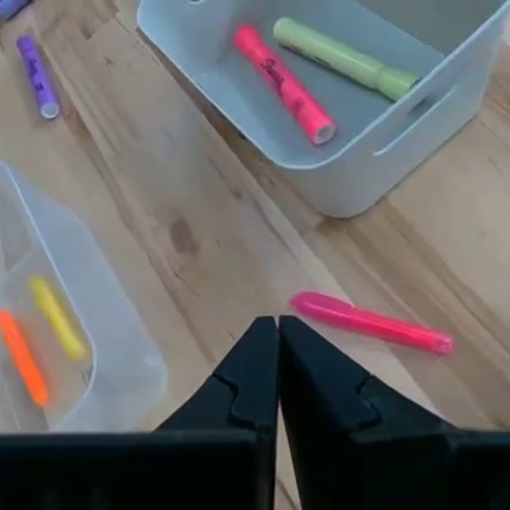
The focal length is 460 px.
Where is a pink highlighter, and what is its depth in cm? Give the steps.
Position in the image: (318, 305)
Endpoints: (293, 298), (450, 350)
Size in pixels = √((450 − 293)² + (350 − 298)²) = 165 px
Physical size ≈ 8.9 cm
Depth = focal length × physical size / size in pixels = 460 × 8.9 / 165 = 24.8 cm
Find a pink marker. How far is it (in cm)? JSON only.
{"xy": [315, 121], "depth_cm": 29.5}
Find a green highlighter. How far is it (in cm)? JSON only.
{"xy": [384, 78], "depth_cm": 28.5}
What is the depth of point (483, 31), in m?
0.201
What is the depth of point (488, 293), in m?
0.238
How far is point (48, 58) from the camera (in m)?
0.477
